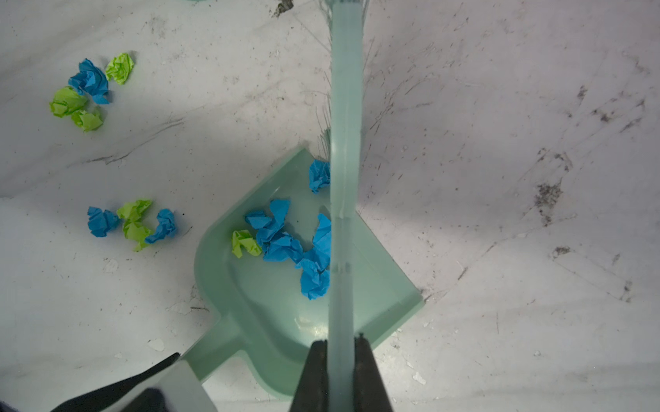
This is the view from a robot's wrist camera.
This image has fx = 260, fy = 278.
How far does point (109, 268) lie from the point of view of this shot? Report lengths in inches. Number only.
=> 10.3
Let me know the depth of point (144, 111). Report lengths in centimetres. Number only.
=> 25.3
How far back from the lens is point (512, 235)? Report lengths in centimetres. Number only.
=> 18.2
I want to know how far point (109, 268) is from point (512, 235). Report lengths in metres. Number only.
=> 0.354
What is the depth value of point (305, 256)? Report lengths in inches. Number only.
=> 8.3
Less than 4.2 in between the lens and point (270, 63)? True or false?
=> False
